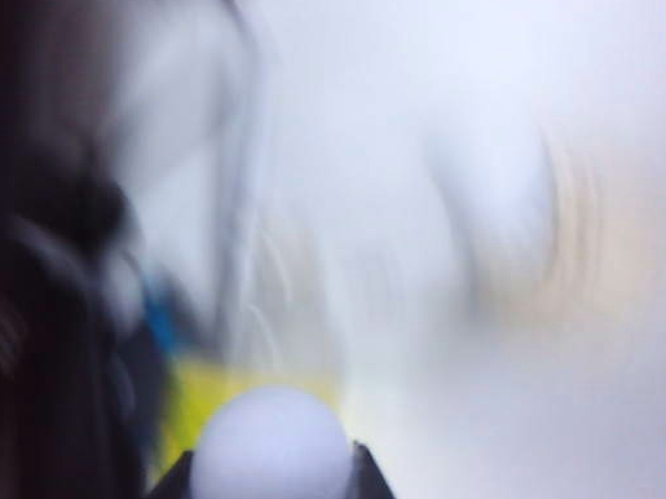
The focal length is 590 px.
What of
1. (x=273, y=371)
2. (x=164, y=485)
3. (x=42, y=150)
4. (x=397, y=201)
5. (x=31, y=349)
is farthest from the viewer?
(x=42, y=150)

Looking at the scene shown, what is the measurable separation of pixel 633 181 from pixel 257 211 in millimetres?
169

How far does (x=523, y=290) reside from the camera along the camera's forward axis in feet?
0.70

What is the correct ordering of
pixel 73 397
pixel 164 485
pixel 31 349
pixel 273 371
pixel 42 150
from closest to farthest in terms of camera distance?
pixel 164 485, pixel 273 371, pixel 73 397, pixel 31 349, pixel 42 150

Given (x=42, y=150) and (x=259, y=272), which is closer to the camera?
(x=259, y=272)

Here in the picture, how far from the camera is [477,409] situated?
0.22 meters

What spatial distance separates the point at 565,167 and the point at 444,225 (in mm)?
50

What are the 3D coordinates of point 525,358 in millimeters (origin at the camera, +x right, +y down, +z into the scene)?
(69, 39, 211)

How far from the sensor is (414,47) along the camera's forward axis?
250 mm

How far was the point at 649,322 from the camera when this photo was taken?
0.19 metres

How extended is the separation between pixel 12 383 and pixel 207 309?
4.91 inches

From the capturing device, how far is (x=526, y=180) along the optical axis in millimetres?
217

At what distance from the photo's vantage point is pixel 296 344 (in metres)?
0.27

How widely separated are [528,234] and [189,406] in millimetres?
139

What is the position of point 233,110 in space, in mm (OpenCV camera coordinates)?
(-52, -73, 305)

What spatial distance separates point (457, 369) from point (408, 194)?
0.07m

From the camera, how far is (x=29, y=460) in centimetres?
30.4

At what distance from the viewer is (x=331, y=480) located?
9.3 centimetres

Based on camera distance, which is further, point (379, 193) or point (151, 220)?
point (151, 220)

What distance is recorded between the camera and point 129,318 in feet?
0.90

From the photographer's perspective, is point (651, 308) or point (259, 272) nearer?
point (651, 308)

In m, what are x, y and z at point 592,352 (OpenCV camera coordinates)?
(0.087, 0.034, 0.199)
